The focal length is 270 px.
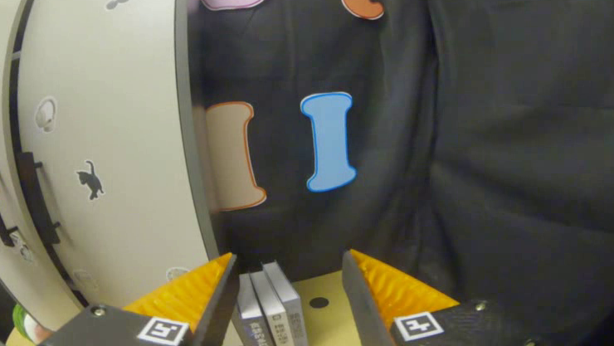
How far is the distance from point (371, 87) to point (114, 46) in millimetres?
610

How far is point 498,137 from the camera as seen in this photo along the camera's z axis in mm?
578

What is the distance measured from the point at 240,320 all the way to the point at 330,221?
43.9 centimetres

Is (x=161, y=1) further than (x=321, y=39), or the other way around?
(x=321, y=39)

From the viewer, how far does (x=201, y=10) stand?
0.48 metres

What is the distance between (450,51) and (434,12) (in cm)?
18.1

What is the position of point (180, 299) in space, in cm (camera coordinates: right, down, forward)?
(-5.2, 6.4, 9.4)

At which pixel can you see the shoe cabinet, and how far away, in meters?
[119, 114], 0.248 meters

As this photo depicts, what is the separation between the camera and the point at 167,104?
266mm

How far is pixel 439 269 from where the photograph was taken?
2.591ft

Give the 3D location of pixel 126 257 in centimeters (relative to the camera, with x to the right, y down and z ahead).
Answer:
(-23.9, 13.9, 28.6)

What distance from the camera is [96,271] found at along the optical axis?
274 millimetres

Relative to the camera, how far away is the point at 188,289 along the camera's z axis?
103 mm

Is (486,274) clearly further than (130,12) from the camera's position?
Yes

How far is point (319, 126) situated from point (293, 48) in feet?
0.76

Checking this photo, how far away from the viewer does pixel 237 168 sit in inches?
24.41

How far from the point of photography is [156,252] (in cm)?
30.0

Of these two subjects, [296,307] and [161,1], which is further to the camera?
[296,307]
